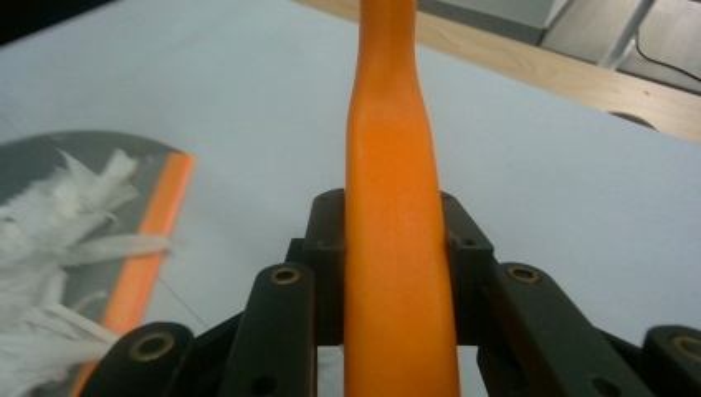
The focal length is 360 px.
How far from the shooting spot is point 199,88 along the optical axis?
12.54 inches

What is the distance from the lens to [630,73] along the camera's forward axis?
1.353 metres

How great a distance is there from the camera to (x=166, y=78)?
0.329m

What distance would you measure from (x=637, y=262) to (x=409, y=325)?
0.659 ft

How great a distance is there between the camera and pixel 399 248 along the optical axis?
0.078m

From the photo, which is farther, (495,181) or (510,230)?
(495,181)

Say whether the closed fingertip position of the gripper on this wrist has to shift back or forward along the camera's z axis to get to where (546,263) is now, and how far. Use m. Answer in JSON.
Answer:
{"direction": "forward", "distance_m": 0.092}

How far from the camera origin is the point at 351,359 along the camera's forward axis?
0.232 feet

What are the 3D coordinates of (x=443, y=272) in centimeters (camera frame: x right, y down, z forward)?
(2.0, 1.6, 7.7)

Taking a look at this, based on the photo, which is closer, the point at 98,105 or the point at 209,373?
the point at 209,373

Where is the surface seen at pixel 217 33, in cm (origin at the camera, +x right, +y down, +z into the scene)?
(-13.9, -17.3, 37.6)

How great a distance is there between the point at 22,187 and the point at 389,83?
0.919 feet

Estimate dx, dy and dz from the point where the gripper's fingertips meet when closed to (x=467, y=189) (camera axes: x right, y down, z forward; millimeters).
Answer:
(69, -12, 127)

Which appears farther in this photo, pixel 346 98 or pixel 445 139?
pixel 346 98

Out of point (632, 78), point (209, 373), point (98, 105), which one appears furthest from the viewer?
point (632, 78)

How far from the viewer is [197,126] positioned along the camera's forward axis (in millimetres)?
287

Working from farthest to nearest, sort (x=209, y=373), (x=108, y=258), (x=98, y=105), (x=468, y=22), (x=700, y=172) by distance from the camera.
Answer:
1. (x=468, y=22)
2. (x=98, y=105)
3. (x=700, y=172)
4. (x=108, y=258)
5. (x=209, y=373)

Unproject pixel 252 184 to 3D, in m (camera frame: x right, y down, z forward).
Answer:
(-0.068, -0.009, 0.249)

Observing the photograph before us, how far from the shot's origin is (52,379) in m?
0.176

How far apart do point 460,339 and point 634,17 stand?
170.4cm

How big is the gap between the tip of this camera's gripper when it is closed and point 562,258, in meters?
0.150

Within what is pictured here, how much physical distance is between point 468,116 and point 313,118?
123 millimetres

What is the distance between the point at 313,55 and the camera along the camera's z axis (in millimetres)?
345

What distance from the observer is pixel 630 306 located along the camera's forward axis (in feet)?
0.613

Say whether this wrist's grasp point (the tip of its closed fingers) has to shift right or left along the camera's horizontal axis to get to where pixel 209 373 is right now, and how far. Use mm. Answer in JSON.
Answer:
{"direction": "left", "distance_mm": 33}

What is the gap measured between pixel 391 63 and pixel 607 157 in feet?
0.740

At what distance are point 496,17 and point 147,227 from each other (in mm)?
1725
